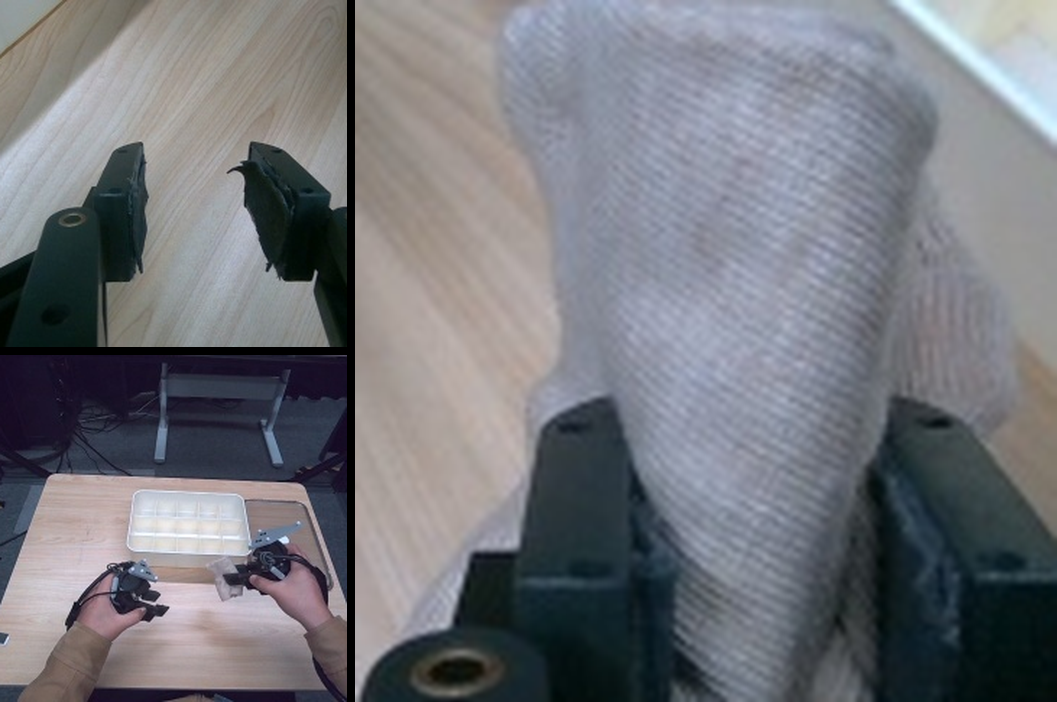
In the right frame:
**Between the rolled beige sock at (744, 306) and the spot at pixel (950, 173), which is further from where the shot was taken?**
From the camera's viewpoint, the farther of the spot at pixel (950, 173) and the rolled beige sock at (744, 306) is the spot at pixel (950, 173).

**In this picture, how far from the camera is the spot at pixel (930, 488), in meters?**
Looking through the camera, the spot at pixel (930, 488) is about 0.084 meters away.

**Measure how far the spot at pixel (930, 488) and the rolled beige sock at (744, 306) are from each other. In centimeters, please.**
Taking depth into account, the spot at pixel (930, 488) and the rolled beige sock at (744, 306) are 1.9 centimeters apart.

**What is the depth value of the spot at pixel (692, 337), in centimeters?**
The distance from the camera to the spot at pixel (692, 337) is 8.4 centimeters.

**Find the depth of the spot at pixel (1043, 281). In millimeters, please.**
The spot at pixel (1043, 281) is at a depth of 213 millimeters.

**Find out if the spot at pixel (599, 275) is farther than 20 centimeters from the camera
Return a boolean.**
False

